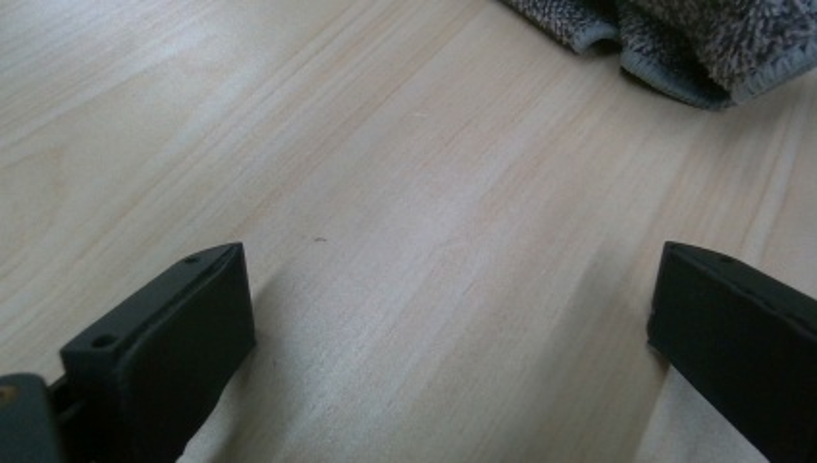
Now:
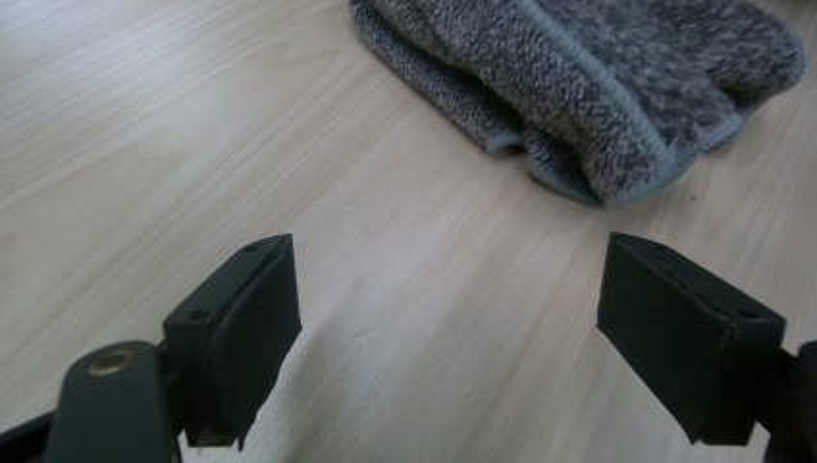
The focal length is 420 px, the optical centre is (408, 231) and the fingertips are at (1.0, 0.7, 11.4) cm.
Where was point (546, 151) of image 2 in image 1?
[649, 41]
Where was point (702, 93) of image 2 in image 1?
out of view
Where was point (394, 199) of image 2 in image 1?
[469, 103]
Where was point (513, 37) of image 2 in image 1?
out of view
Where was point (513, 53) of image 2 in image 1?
out of view
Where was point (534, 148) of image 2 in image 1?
[635, 38]
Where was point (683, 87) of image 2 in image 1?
out of view
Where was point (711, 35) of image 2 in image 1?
out of view
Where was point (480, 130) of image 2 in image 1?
[566, 24]
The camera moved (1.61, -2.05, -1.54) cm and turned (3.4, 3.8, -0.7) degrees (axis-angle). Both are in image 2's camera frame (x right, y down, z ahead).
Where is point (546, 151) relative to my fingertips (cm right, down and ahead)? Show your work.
Match in image 1: (649, 41)
Lens distortion: small
Without the rotation = (649, 41) rotated by (-3.4, -3.8, 0.7) degrees = (610, 79)
Parallax in y = 79 - 151 = -72 px
Pixels from centre = 79 - 231 = -152 px
Depth = (focal length · move down - pixels from centre · move ahead) / parallax = (420 · (-2.05) - (-152) · (-1.54)) / (-72) = (-861 - 234.08) / (-72) = -1095.08 / (-72) = 15.2 cm
Right of the camera = (x - centre x) · depth / focal length = (546 - 408) · 15.2 / 420 = 5.0 cm
Down from the camera = (y - centre y) · depth / focal length = (151 - 231) · 15.2 / 420 = -2.9 cm
From the fingertips = (right, down, depth) - fingertips = (5.0, -2.9, 15.2) - (1.0, 0.7, 11.4) = (4.0, -3.6, 3.8) cm
Is that point where the fingertips would close? no
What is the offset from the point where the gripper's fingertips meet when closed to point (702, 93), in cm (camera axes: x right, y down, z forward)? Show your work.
Match in image 1: out of view, so can't triangulate
Estimated depth ≈ 12.6 cm
Right of the camera = (x - centre x) · depth / focal length = (702 - 408) · 12.6 / 420 = 8.8 cm
Down from the camera = (y - centre y) · depth / focal length = (93 - 231) · 12.6 / 420 = -4.1 cm
From the fingertips = (right, down, depth) - fingertips = (8.8, -4.1, 12.6) - (1.0, 0.7, 11.4) = (7.8, -4.8, 1.2) cm
Is that point where the fingertips would close? no
